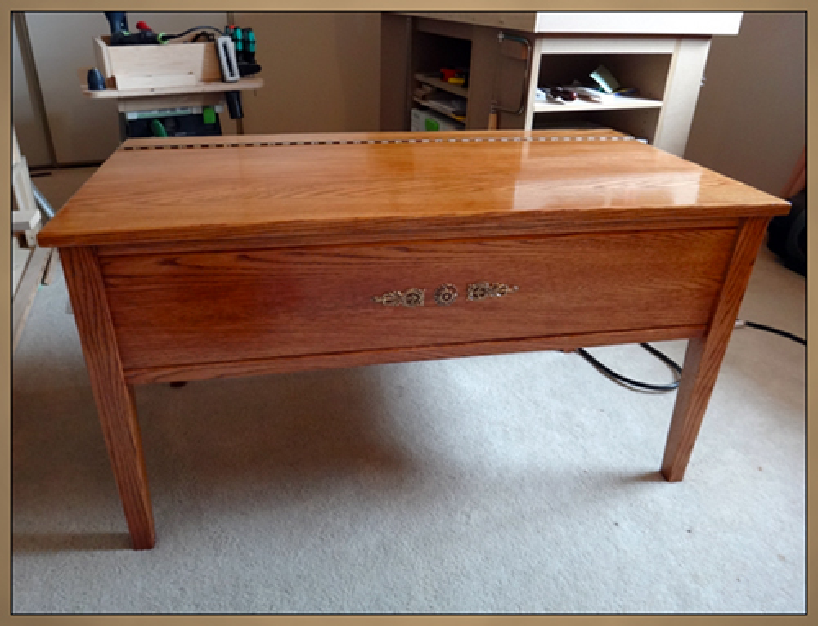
For this image, determine the depth of point (x=386, y=443). Round it. Write numbers in words.

one hundred seventy-four centimetres

For this image, determine the depth of the solid oak bench. Round it. Write numbers in words.

one hundred thirty-four centimetres

For this image, determine the depth of point (x=226, y=260). Round it. Write numbers in words.

one hundred thirty centimetres

For this image, determine the depth of point (x=247, y=272). Round it. Write numbers in words.

one hundred thirty-one centimetres

For this image, determine the depth of point (x=647, y=482). Round it. Write numbers in words.

one hundred sixty-six centimetres

